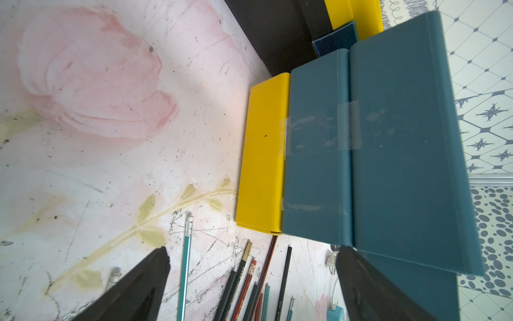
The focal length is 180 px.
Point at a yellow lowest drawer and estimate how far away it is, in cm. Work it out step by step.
Position in the image: (264, 155)
Endpoints: (258, 231), (266, 80)
Size in pixels = sqrt((266 - 258)^2 + (231 - 80)^2) = 151 px
True size ≈ 20.2 cm
Distance from the camera = focal length * true size / size in pixels = 180 * 20.2 / 151 = 24.1 cm
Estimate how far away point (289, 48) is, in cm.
30.0
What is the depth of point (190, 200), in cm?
21.0
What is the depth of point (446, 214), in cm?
12.5
